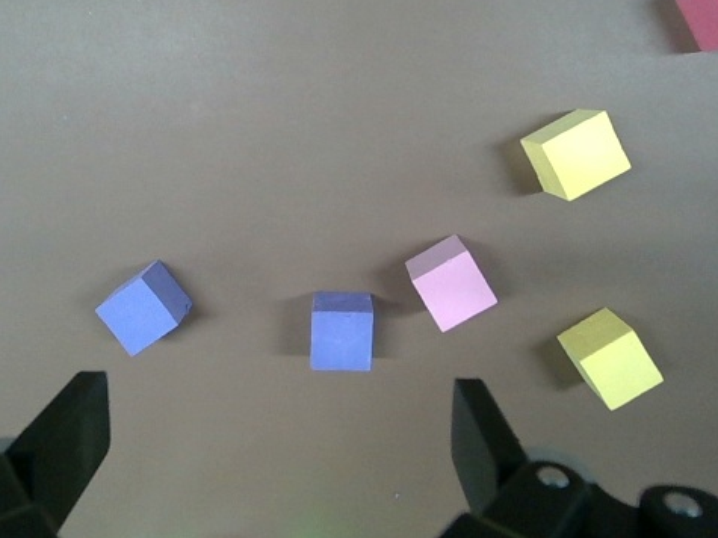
<question>Measure the gap from the fingertips to the purple block near [150, 304].</question>
<answer>43 cm</answer>
<question>on the wrist cam picture how far up or down is the yellow block near [576, 153] from where the fingers aim</question>
<answer>Up by 6 cm</answer>
<question>For alignment with the pink block near [452, 286], what lateral step should the arm take?</question>
<answer>Right by 14 cm</answer>
<question>If we only count the gripper's forward direction, how far is the yellow block near [576, 153] from the fingertips?</question>
<answer>37 cm</answer>
<question>How far should the hand move laterally to line up with the yellow block near [576, 153]?</question>
<answer>Right by 24 cm</answer>
